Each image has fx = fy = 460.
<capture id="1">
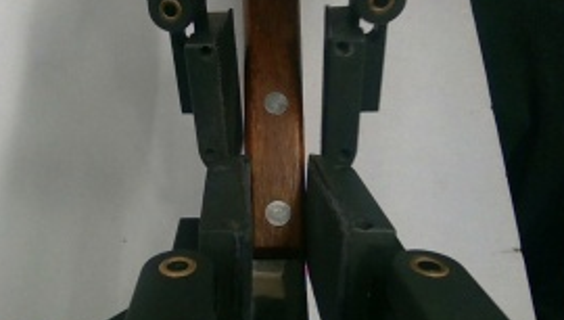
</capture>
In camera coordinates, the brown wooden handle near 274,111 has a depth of 10 cm.
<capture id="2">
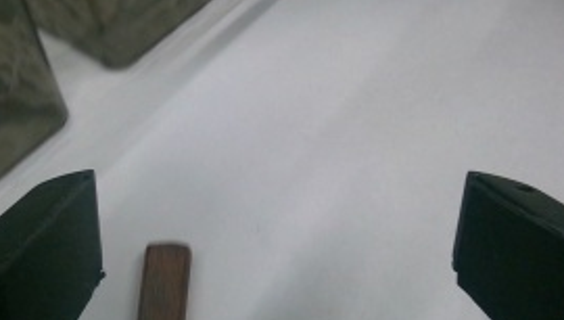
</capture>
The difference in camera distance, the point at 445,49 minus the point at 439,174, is 5 cm.
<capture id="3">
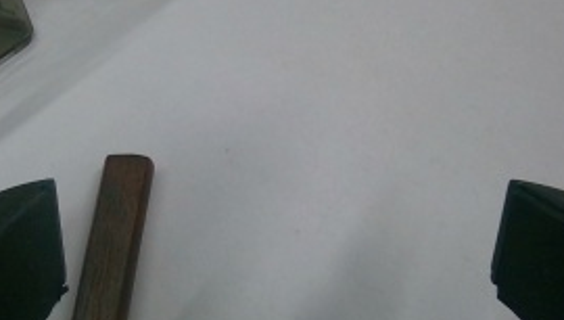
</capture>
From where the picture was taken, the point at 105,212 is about 14 cm away.
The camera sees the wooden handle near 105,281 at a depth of 13 cm.
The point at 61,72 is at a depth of 18 cm.
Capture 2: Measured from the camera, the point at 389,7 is 27 cm away.
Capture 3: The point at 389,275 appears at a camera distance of 15 cm.
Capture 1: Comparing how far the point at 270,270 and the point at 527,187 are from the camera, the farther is the point at 527,187.
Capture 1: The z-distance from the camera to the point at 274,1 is 10 cm.
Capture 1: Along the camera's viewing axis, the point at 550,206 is 25 cm out.
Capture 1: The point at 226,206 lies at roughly 8 cm from the camera.
